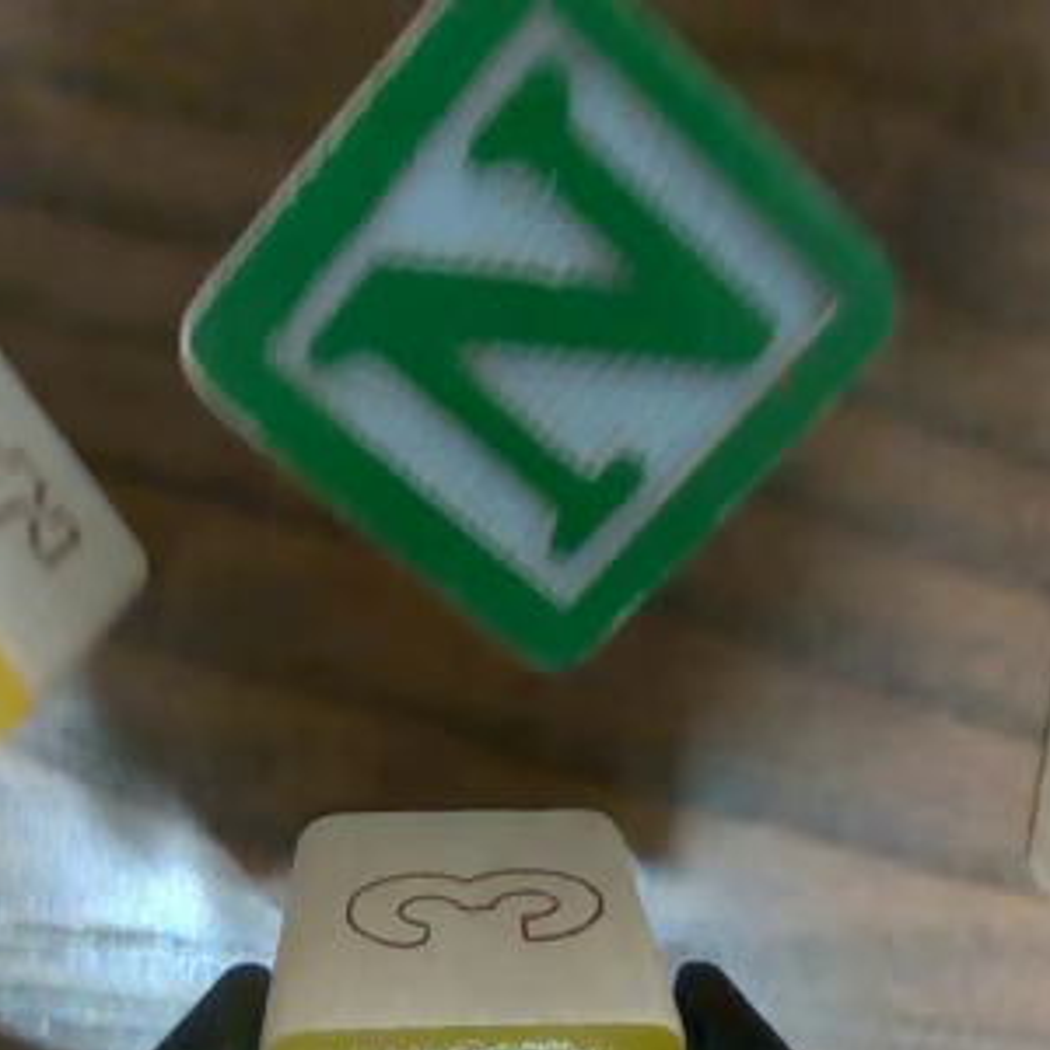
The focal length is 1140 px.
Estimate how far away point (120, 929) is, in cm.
10.9
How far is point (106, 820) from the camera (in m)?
0.105
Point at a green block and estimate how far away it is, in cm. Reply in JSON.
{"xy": [540, 313], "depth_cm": 6.1}
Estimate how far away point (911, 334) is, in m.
0.092
